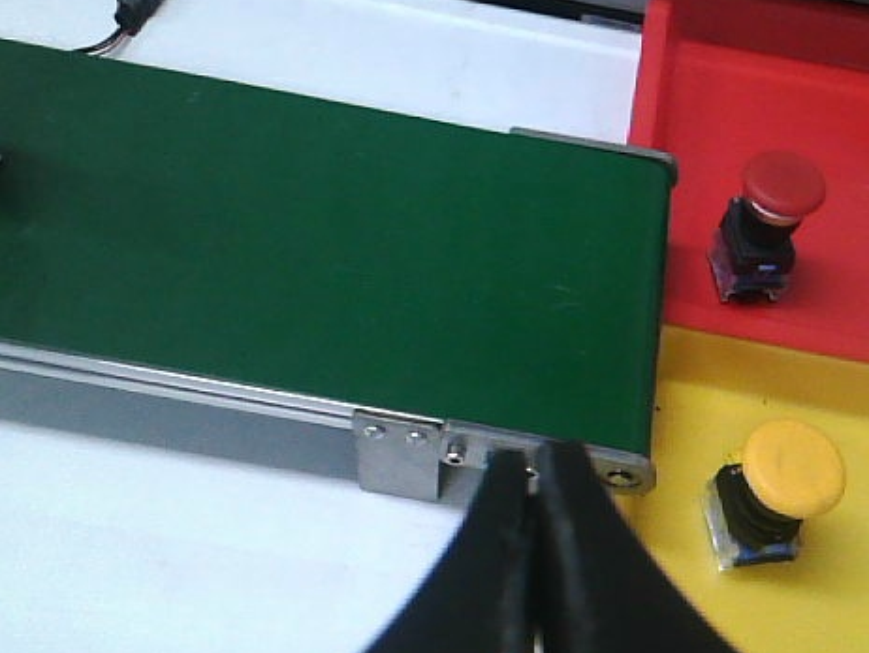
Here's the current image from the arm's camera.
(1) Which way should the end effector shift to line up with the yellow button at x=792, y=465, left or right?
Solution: To bring the tool in line with the yellow button at x=792, y=465, nudge it right.
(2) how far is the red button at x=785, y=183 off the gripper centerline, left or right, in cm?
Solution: Centering the tool tip on the red button at x=785, y=183 calls for a sideways translation of 10.6 cm to the right.
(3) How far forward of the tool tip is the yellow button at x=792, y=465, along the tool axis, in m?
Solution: Only counting the approach direction, the yellow button at x=792, y=465 is forward of the fingertip plane by 0.194 m.
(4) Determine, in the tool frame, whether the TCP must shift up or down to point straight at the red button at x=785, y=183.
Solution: To aim directly at the red button at x=785, y=183, the end effector must shift, in its own frame, down.
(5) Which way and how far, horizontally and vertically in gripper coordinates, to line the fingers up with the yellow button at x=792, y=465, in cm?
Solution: The sideways and vertical offset from the gripper's axis to the yellow button at x=792, y=465 is 8.9 cm to the right and 11.5 cm down.
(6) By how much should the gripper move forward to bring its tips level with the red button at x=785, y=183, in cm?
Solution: Projected onto the approach axis, the distance from the fingertips to the red button at x=785, y=183 comes to 30.1 cm.
